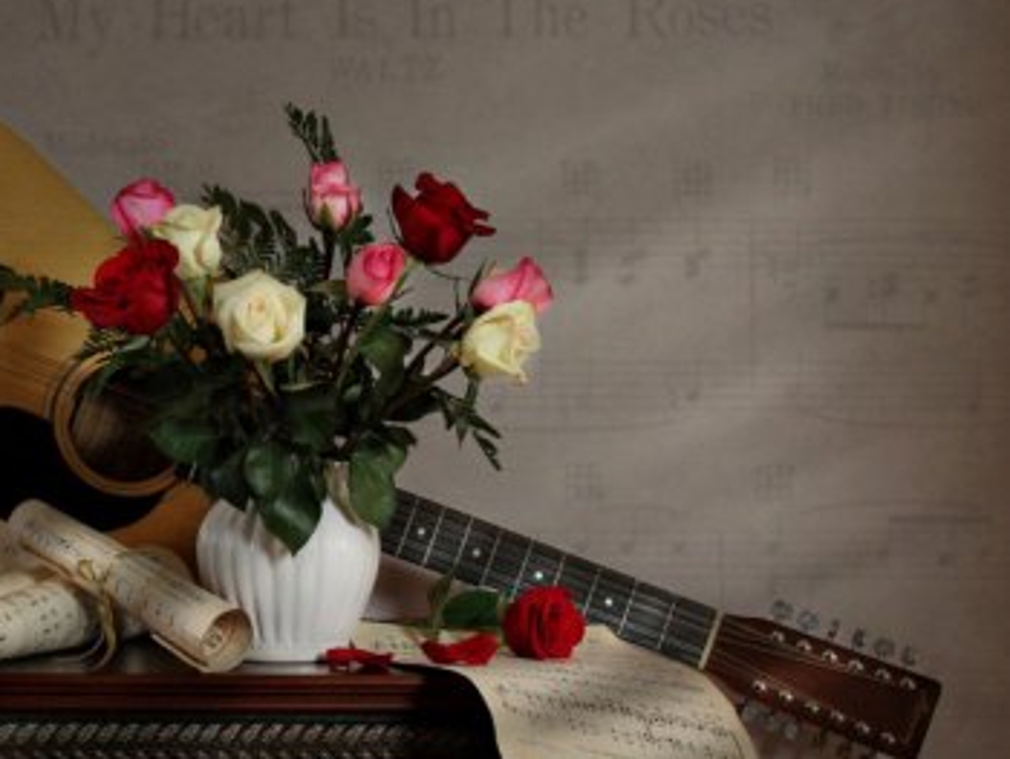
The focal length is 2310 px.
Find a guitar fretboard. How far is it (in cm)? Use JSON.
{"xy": [546, 567], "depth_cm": 190.9}
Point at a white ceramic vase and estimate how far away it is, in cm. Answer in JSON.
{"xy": [290, 581], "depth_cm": 171.1}
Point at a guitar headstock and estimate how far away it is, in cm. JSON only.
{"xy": [826, 685], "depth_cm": 186.6}
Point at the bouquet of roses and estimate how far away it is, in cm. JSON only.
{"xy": [301, 333], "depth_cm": 164.9}
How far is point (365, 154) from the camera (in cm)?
212.3
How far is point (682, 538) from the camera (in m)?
2.132
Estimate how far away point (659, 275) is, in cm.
213.3
